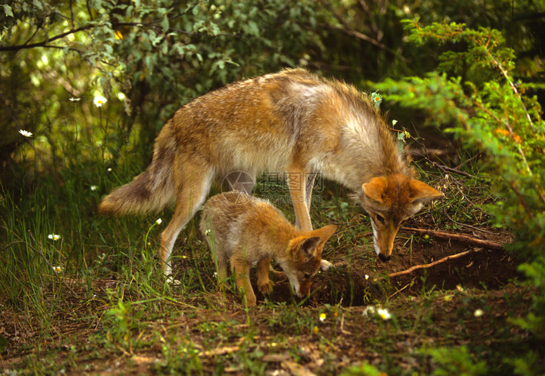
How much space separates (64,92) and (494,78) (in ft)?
40.9

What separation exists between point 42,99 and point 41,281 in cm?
707

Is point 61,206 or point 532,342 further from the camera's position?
point 61,206

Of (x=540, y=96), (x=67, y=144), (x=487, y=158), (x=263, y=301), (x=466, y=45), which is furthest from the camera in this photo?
(x=466, y=45)

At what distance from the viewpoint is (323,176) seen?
10.4 meters

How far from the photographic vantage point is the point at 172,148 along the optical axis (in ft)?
35.4

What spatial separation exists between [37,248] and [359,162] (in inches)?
134

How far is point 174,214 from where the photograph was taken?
10.4m

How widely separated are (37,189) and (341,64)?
8569 millimetres

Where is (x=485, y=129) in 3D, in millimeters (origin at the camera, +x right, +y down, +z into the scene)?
(1366, -377, 5957)

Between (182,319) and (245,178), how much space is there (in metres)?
4.68

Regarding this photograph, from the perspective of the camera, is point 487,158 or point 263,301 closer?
point 487,158

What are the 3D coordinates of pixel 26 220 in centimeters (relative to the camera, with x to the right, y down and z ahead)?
(-291, 39, 1098)

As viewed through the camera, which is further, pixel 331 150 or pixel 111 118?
pixel 111 118

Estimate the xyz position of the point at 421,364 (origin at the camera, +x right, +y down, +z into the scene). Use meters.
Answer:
(0.89, 1.06, 5.55)

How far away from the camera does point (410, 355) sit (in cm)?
569

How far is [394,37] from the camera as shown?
708 inches

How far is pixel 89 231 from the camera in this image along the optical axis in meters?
10.7

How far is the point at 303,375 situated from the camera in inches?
215

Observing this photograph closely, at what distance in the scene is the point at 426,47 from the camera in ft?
55.1

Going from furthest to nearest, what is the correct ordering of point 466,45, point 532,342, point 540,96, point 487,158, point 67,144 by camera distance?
point 466,45 → point 67,144 → point 540,96 → point 487,158 → point 532,342

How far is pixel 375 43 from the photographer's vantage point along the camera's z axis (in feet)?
58.7

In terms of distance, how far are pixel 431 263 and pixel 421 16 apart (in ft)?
31.2
